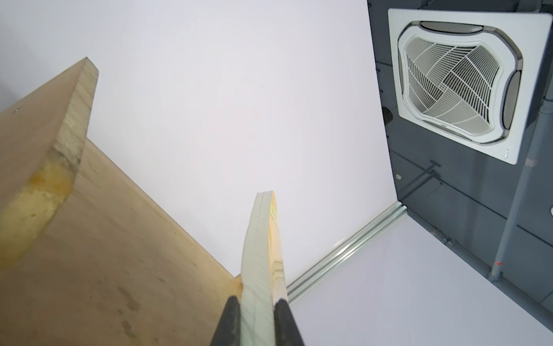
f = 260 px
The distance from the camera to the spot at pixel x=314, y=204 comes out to 74.2 centimetres.
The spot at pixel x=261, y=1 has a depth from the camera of 43.5 centimetres.
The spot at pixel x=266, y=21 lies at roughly 45.5 centimetres from the camera.
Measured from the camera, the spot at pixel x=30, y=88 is 33.5 centimetres away.
